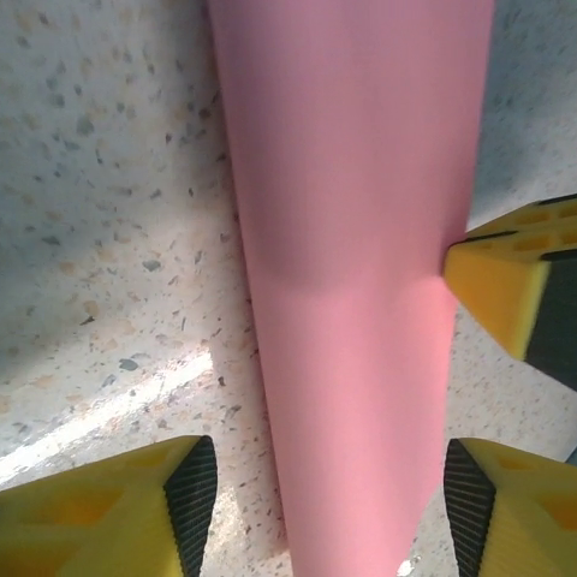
> Aligning with the pink paper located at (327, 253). Lateral correction? Vertical correction?
0.1 cm left / 2.4 cm up.
> How far ahead, along the approach direction, is the pink paper from the gripper fingers?
About 4.9 cm.
